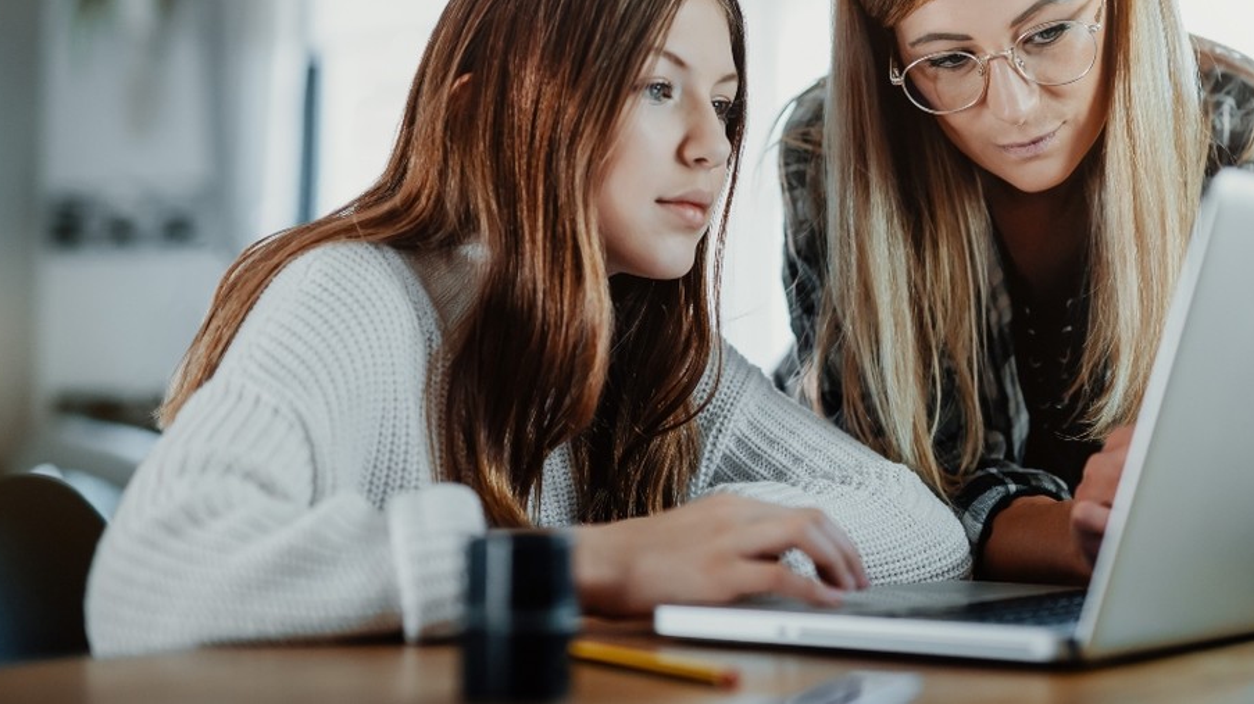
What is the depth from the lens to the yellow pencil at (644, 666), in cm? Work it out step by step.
Opposite edges: (569, 646), (740, 679)
Physical size across the view ~ 8.0 cm
Size in pixels = sqrt((740 - 569)**2 + (679 - 646)**2) = 174 px
Focal length ~ 1700 px
Depth = focal length * physical size / size in pixels = 1700 * 8.0 / 174 = 78.2 cm
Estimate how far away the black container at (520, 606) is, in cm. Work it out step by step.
Opposite edges: (520, 530), (520, 703)
Physical size across the view ~ 7.0 cm
Size in pixels = 703 - 530 = 173 px
Depth = focal length * physical size / size in pixels = 1700 * 7.0 / 173 = 68.8 cm
